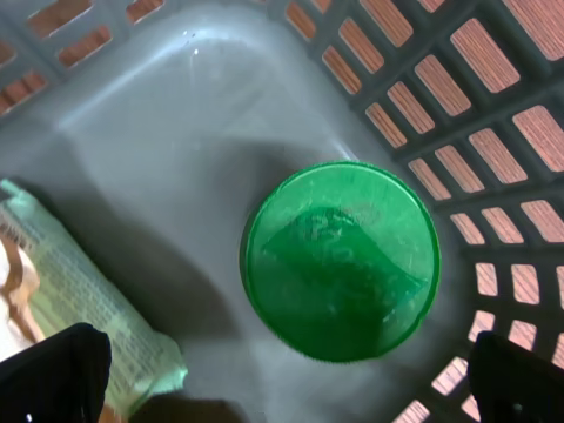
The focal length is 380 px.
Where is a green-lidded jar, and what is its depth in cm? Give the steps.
Location: (340, 256)
Edges: (273, 331), (413, 191)
Apparent size = sqrt((413 - 273)**2 + (331 - 191)**2) = 198 px
Actual size ~ 6.5 cm
Distance = focal length * actual size / apparent size = 380 * 6.5 / 198 = 12.5 cm
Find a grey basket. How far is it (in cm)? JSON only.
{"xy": [246, 89], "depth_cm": 20.6}
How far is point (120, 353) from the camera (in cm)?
16.0
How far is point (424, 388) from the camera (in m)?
0.195
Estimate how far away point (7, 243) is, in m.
0.148
